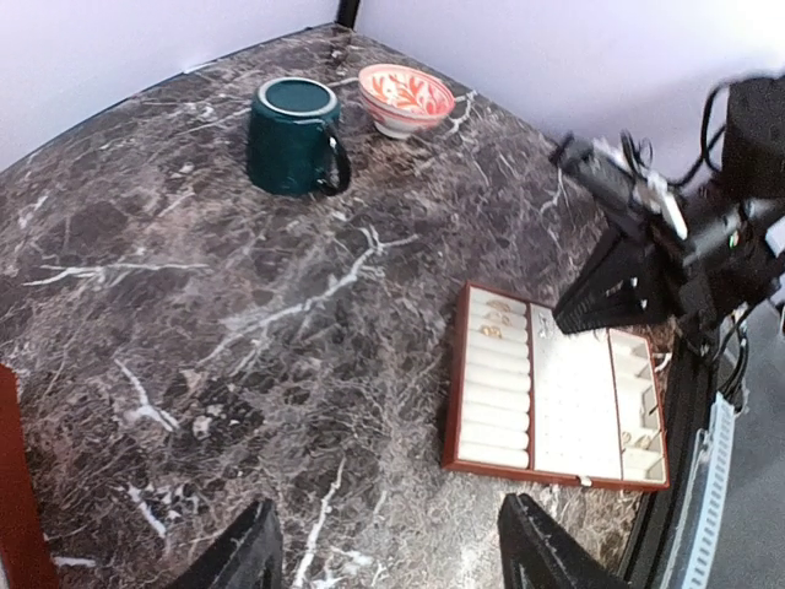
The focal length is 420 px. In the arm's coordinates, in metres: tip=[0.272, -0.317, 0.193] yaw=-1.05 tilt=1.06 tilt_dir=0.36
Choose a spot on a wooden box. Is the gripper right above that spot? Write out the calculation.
Wooden box: pixel (552, 405)
Going straight down, the gripper lands at: (315, 541)
Offset right in the image ≈ 0.175 m
Offset up in the image ≈ 0.096 m
Image right, in the arm's axes = (cos(yaw), sin(yaw)) = (cos(-1.05), sin(-1.05)) = (0.498, -0.867)
Image up, in the arm's axes = (-sin(yaw), cos(yaw)) = (0.867, 0.498)
Move = offset right × image right + offset up × image up = 0.175 × (0.498, -0.867) + 0.096 × (0.867, 0.498) = (0.170, -0.104) m
Target = tip + move = (0.272, -0.317) + (0.170, -0.104) = (0.442, -0.421) m
Distance to move = √(0.170² + (-0.104)²) = 0.199 m
Lined up (within 0.02 m)? 0.199 ≥ 0.02, so no
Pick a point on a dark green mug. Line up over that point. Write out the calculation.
Dark green mug: pixel (296, 150)
Going straight down, the gripper lands at: (315, 541)
Offset right in the image ≈ -0.047 m
Offset up in the image ≈ 0.296 m
Image right, in the arm's axes = (cos(yaw), sin(yaw)) = (cos(-1.05), sin(-1.05)) = (0.498, -0.867)
Image up, in the arm's axes = (-sin(yaw), cos(yaw)) = (0.867, 0.498)
Move = offset right × image right + offset up × image up = -0.047 × (0.498, -0.867) + 0.296 × (0.867, 0.498) = (0.233, 0.188) m
Target = tip + move = (0.272, -0.317) + (0.233, 0.188) = (0.505, -0.129) m
Distance to move = √(0.233² + 0.188²) = 0.299 m
Lined up before moving (within 0.02 m)? 0.299 ≥ 0.02, so no
